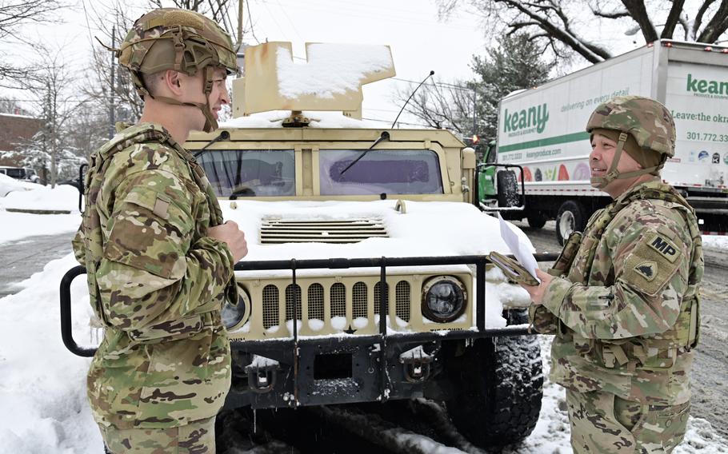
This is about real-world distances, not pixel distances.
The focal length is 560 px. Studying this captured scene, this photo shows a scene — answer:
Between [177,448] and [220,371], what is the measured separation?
0.69ft

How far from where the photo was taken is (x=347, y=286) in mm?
2529

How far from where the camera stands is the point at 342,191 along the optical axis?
370 centimetres

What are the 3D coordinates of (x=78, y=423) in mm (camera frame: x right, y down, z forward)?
(-1564, 1077, 3064)

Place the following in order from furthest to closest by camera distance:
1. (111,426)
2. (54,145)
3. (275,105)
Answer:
1. (54,145)
2. (275,105)
3. (111,426)

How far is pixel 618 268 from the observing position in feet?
5.25

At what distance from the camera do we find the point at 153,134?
1363 millimetres

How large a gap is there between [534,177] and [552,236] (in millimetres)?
1326

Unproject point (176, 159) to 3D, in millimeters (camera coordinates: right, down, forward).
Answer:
(-455, -164, 1355)

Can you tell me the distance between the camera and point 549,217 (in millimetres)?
12273

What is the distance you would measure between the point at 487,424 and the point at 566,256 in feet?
4.00

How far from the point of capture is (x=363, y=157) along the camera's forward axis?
12.5ft

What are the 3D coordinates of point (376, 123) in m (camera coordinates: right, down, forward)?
(0.09, -0.78, 4.20)

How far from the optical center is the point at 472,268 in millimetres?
2629

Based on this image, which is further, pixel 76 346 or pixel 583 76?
pixel 583 76

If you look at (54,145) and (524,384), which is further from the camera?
(54,145)

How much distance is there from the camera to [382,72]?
13.4 feet

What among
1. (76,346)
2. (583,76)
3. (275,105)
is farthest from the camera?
(583,76)

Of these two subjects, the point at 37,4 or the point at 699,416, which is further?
the point at 37,4

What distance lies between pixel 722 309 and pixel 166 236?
610cm

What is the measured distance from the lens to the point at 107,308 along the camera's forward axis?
1.25 metres

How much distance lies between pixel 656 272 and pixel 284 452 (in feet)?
7.26

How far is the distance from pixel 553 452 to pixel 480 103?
29.0 m
